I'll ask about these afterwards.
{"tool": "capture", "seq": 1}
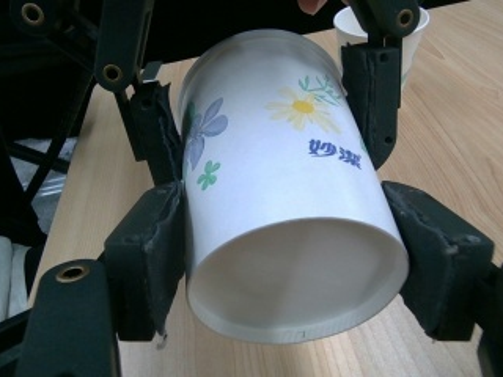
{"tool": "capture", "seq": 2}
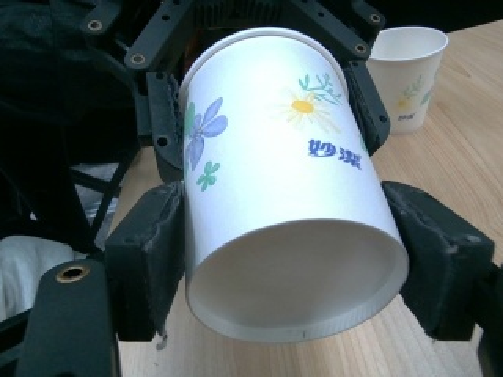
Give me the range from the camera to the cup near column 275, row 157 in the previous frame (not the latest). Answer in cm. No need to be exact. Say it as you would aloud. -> Seven centimetres
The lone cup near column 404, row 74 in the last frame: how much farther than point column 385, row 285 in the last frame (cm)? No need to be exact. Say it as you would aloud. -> Twenty-one centimetres
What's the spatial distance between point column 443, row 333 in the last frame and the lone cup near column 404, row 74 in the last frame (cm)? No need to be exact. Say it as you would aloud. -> Twenty-seven centimetres
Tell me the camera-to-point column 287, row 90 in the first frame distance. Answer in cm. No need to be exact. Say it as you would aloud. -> Nine centimetres
